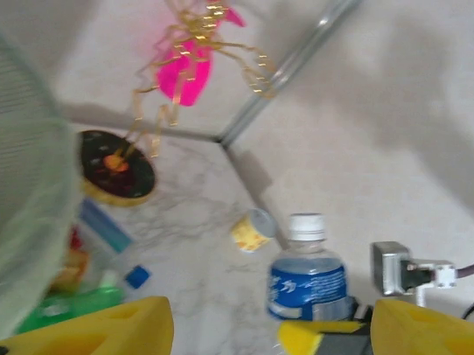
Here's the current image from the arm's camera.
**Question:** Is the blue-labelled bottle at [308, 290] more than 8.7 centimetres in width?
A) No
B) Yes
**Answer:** A)

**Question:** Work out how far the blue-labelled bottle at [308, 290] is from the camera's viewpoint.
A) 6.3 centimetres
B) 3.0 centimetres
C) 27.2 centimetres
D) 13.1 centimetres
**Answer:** C)

